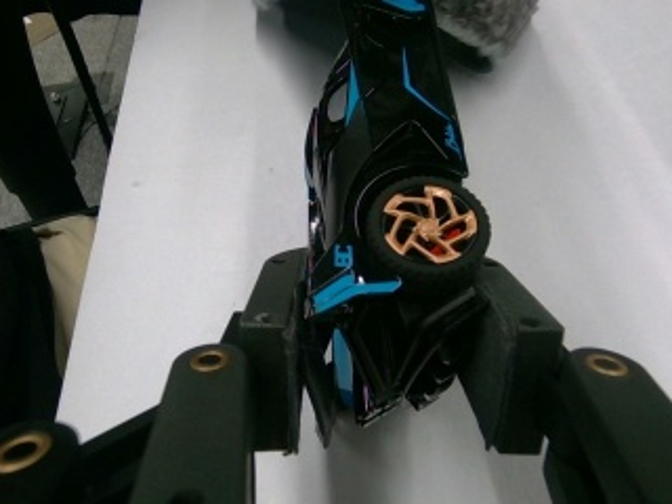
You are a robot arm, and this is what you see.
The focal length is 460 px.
Tell me how far into the scene pixel (393,263) sits, measured from the camera. approximately 69 millimetres
At what distance from the camera does pixel (647,355) appear? approximately 133 millimetres
Find the depth of the toy car @ (383,158). approximately 80 millimetres
What's the z-distance of pixel (528,412) from the camera? approximately 68 millimetres
What's the distance to pixel (376,202) from the camera position? approximately 73 millimetres
distance camera pixel (433,181) approximately 75 millimetres
Need depth of pixel (179,204) from the camera. approximately 174 millimetres
